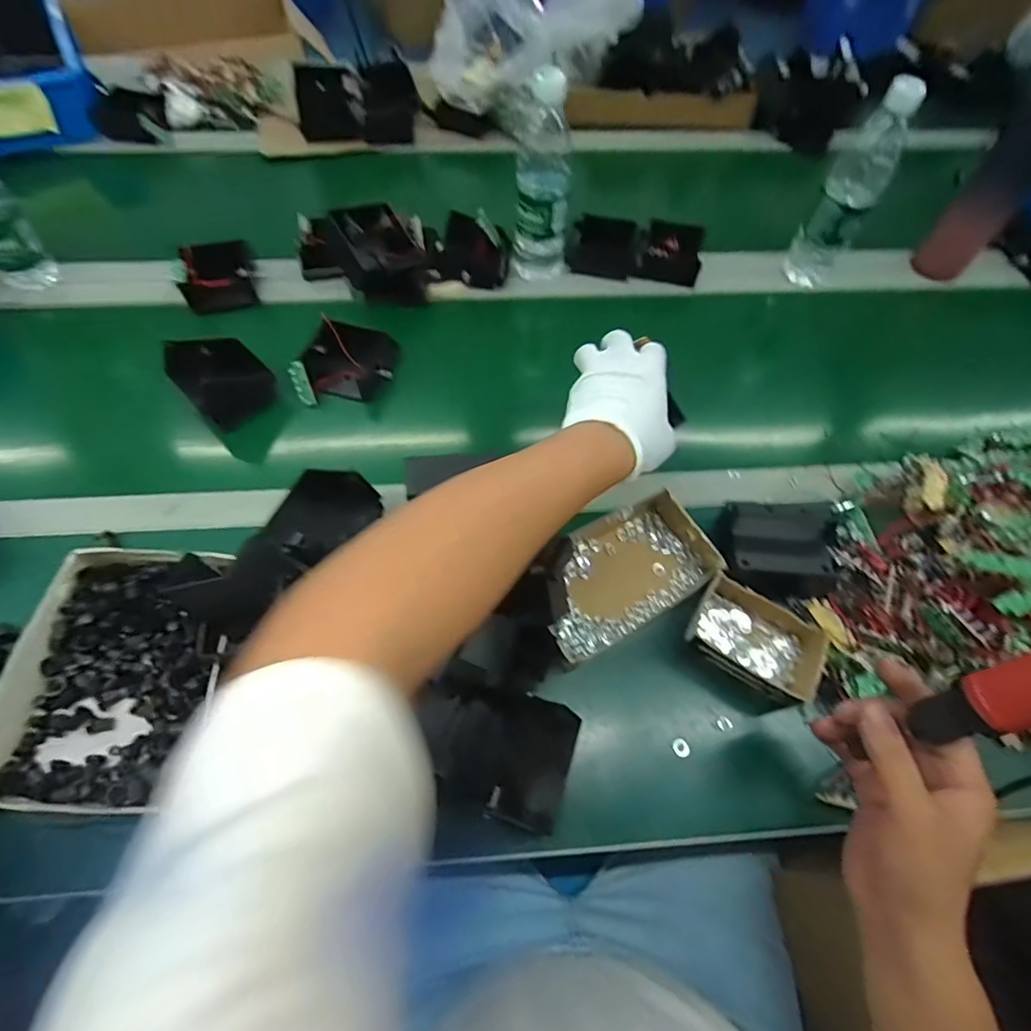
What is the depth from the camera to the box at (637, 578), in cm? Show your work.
Edges: (549, 630), (703, 531)
Actual size parallel to the image plane ≈ 17.5 cm
Size in pixels = √((703 − 549)² + (630 − 531)²) = 183 px
Focal length ≈ 530 px
Distance = focal length × actual size / size in pixels = 530 × 17.5 / 183 = 50.7 cm
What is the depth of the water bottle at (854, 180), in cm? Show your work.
Edges: (923, 80), (788, 282)
Actual size parallel to the image plane ≈ 31.0 cm
Size in pixels = √((923 − 788)² + (282 − 80)²) = 243 px
Distance = focal length × actual size / size in pixels = 530 × 31.0 / 243 = 67.6 cm
